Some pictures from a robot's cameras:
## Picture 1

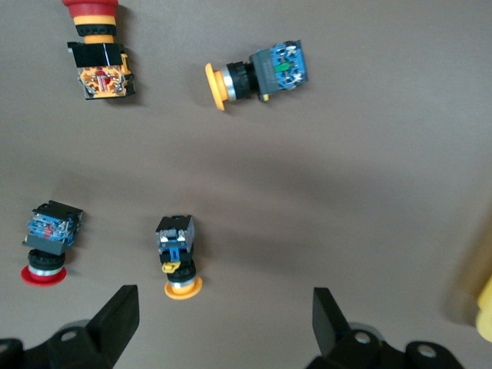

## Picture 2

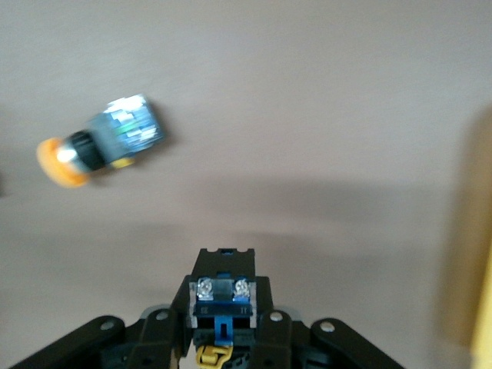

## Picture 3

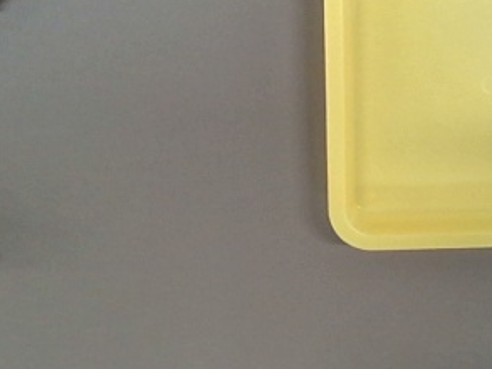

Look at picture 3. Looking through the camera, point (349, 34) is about 20.0 in away.
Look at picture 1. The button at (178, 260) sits 11.1 in from the camera.
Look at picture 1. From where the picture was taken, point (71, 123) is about 10.7 in away.
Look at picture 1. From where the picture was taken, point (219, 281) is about 13.2 in away.
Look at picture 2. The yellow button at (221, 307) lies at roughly 5.2 in from the camera.
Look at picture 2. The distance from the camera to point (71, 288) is 10.0 in.
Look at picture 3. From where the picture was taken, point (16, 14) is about 21.0 in away.
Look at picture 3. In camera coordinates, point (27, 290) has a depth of 23.8 in.
